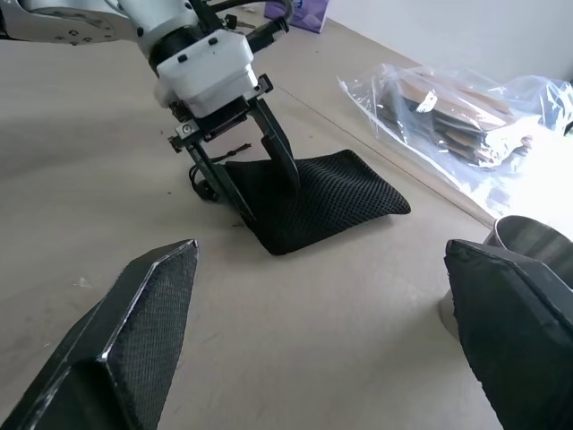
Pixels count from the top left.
I need to know if the spot at (377, 305) is closer than 100 mm to the camera.
Answer:
No
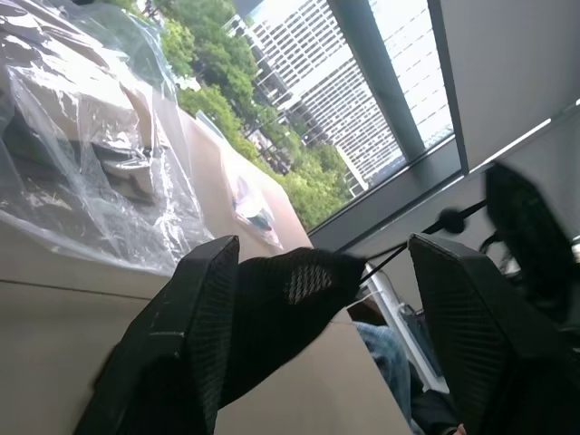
I need to know if the pouch located at (291, 307) is closer than 81 mm to the camera.
Answer:
No
